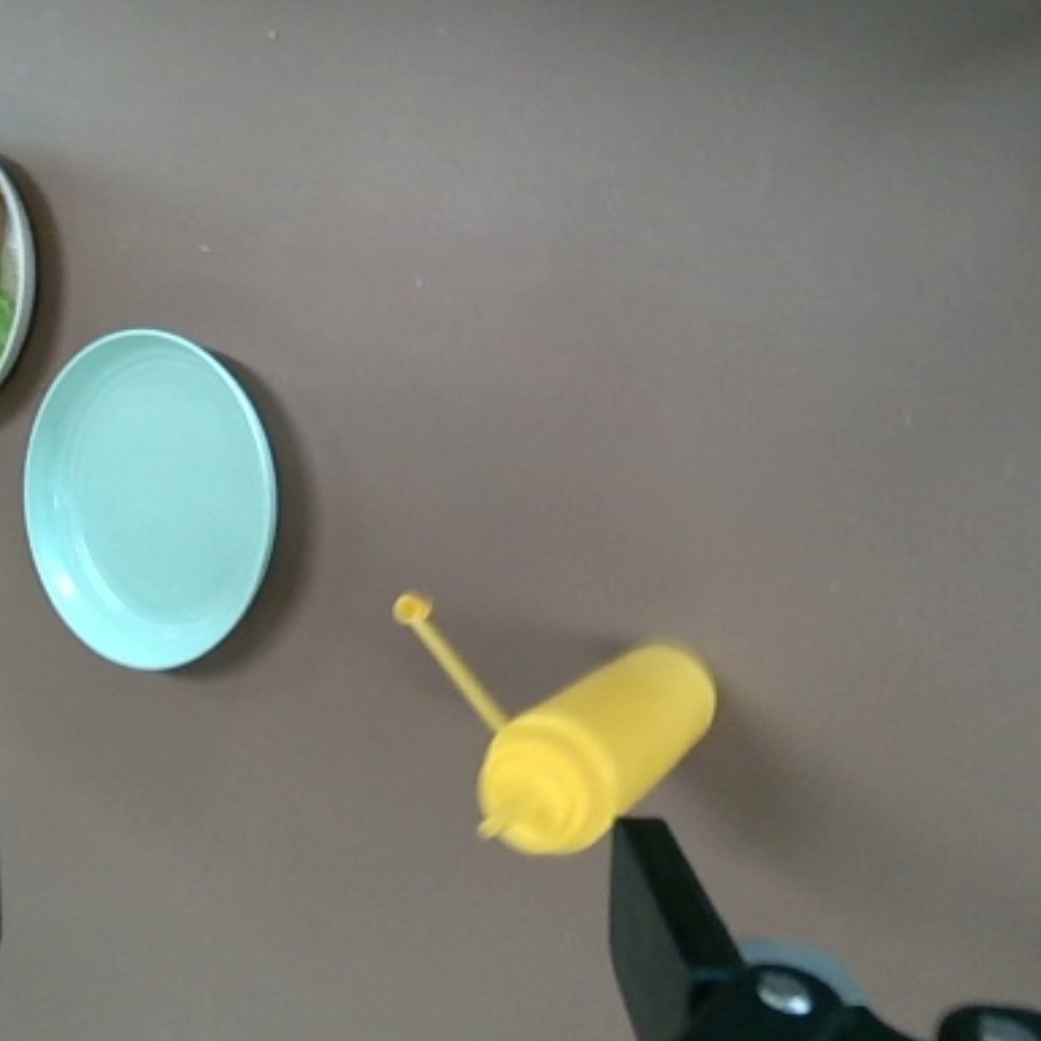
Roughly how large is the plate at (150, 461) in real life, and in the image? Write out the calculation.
True size: about 20.0 cm
Edges: (151, 331), (151, 669)
Size in pixels = 669 - 331 = 338 px
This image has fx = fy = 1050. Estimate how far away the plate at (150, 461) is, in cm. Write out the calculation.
Distance = focal length * true size / size in pixels = 1050 * 20.0 / 338 = 62.1 cm
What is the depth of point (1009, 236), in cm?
39.9
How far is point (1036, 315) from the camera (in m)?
0.40
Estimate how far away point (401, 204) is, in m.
0.54
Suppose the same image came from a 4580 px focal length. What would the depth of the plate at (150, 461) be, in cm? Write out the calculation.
Distance = focal length * true size / size in pixels = 4580 * 20.0 / 338 = 271.0 cm
